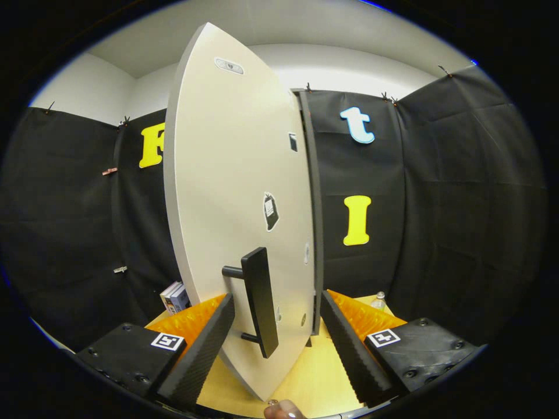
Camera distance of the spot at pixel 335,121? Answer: Roughly 97.6 centimetres from the viewpoint.
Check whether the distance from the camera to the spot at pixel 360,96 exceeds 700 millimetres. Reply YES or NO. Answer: YES
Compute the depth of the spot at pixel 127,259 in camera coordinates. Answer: Roughly 89.5 centimetres.
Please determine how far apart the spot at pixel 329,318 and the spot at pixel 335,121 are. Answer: Around 113.5 centimetres, point to point.
